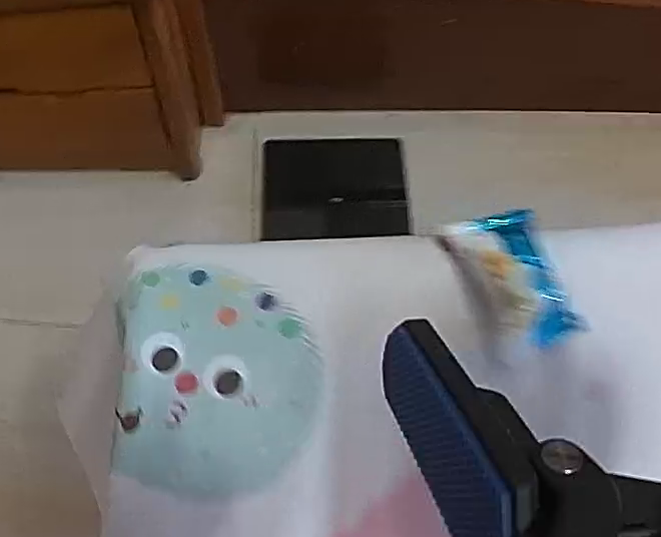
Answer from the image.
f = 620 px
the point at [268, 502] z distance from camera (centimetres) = 26.9
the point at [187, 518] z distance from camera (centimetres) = 26.3
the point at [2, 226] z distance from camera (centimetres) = 101.3
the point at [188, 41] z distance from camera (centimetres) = 90.7
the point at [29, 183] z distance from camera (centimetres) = 105.3
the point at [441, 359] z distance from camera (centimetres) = 11.1
